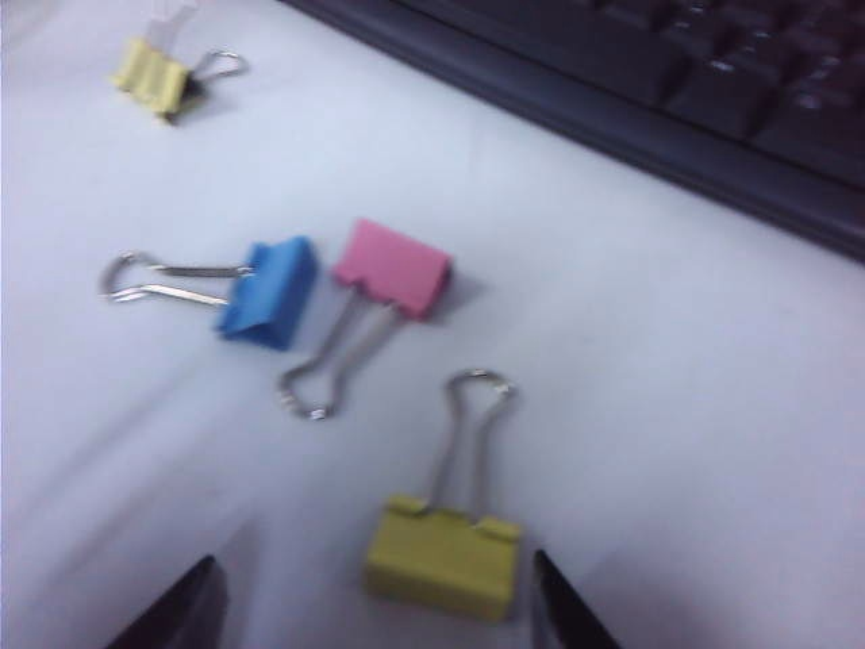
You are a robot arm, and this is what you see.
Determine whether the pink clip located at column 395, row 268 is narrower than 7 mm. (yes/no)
No
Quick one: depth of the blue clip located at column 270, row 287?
14 cm
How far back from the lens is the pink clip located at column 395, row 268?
14 cm
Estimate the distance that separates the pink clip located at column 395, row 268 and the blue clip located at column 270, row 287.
3 cm
